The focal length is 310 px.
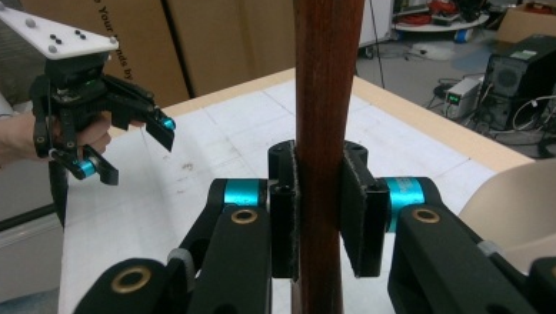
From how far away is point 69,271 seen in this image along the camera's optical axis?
0.344 m

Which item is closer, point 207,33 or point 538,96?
point 538,96

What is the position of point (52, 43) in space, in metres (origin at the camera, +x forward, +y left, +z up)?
(0.280, 0.203, 0.102)

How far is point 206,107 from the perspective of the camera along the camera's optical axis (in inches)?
24.71

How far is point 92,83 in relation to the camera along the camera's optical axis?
12.85 inches

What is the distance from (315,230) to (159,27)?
197.8 cm

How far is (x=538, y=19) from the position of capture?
1.979 metres

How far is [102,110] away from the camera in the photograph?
0.338m

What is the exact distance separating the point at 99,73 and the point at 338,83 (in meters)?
0.332

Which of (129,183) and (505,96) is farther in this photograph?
(505,96)

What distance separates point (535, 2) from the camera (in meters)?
2.206

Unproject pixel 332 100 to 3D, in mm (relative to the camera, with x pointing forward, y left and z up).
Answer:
(79, -14, 14)

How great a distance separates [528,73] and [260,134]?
55.64 inches

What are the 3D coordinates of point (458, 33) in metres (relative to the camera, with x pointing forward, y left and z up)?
(2.508, -1.484, 1.019)

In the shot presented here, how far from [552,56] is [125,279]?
1.857 meters

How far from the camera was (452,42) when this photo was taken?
2.539 m

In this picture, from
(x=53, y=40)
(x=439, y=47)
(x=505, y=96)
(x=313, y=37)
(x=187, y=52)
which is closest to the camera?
(x=313, y=37)

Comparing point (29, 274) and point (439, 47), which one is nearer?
point (29, 274)

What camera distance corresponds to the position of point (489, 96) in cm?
148.5

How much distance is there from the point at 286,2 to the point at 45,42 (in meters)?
1.905

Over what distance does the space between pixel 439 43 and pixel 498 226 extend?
2853 millimetres

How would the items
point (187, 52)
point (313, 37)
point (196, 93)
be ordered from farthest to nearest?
point (196, 93)
point (187, 52)
point (313, 37)

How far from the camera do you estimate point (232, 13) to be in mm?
1823
